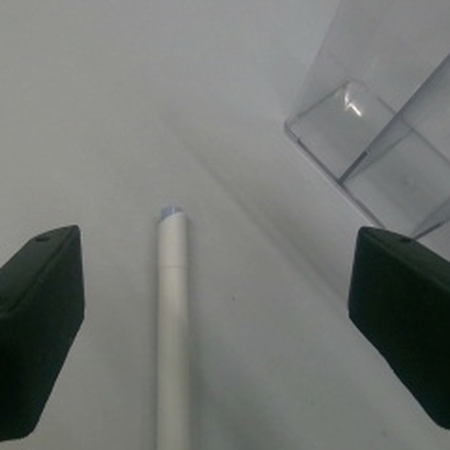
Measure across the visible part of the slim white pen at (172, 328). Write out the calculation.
Actual size ≈ 1.2 cm
Endpoints: (158, 328), (188, 328)
Size in the image = 188 − 158 = 30 px
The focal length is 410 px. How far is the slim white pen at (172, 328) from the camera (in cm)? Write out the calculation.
Depth = focal length × actual size ÷ size in the image = 410 × 1.2 ÷ 30 = 16.4 cm
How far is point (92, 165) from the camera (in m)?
0.198
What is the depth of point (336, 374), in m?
0.168
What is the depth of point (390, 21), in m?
0.133
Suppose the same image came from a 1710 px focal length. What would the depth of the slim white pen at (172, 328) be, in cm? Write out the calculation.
Depth = focal length × actual size ÷ size in the image = 1710 × 1.2 ÷ 30 = 68.4 cm
